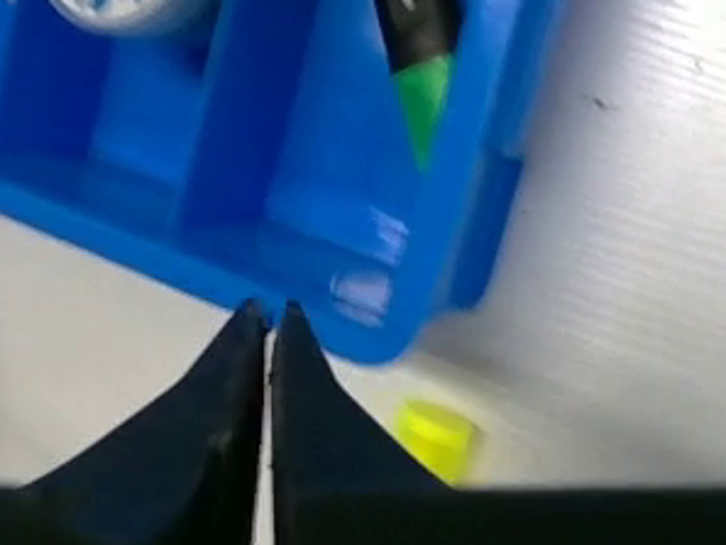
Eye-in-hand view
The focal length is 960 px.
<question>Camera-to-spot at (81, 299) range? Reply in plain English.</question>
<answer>About 387 mm.</answer>
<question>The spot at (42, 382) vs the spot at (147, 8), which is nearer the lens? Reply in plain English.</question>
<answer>Should be the spot at (147, 8).</answer>
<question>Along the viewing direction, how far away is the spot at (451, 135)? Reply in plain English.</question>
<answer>Maybe 233 mm.</answer>
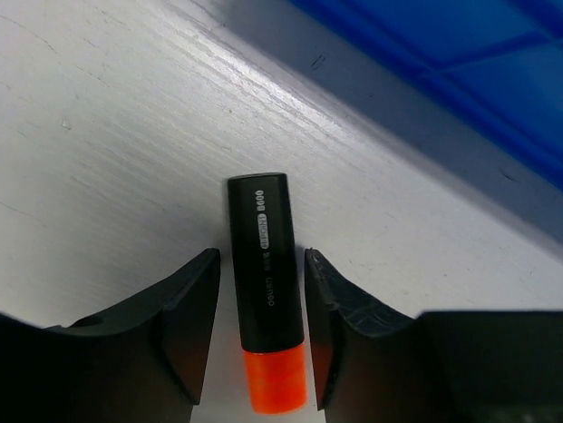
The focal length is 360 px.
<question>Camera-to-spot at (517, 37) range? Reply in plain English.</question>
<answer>About 84 mm.</answer>
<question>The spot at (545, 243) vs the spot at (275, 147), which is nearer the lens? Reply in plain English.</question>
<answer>Should be the spot at (275, 147).</answer>
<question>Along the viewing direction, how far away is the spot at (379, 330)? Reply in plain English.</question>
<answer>Maybe 64 mm.</answer>
